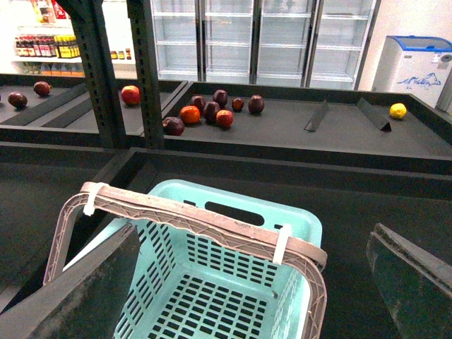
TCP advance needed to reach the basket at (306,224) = 256 mm.
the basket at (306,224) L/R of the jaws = Right.
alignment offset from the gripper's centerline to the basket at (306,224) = 115 mm right; 216 mm down.
